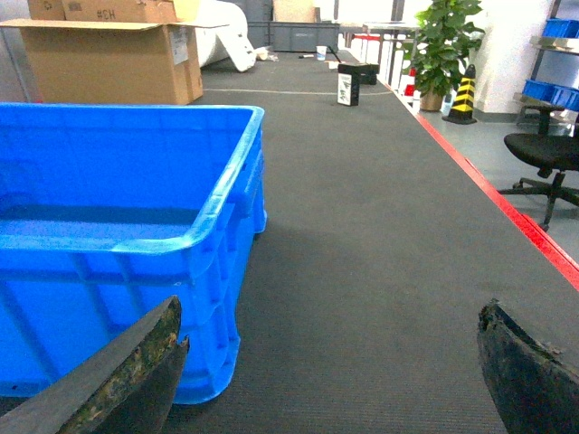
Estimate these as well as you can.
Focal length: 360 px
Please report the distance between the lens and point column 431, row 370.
Around 13.1in.
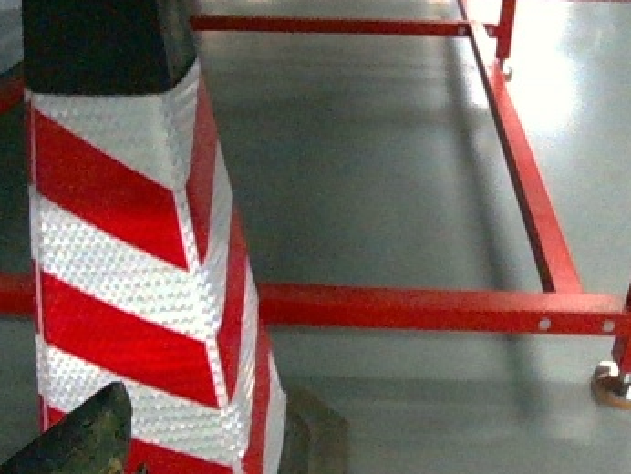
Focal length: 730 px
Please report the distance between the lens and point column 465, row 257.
Around 50.7in.
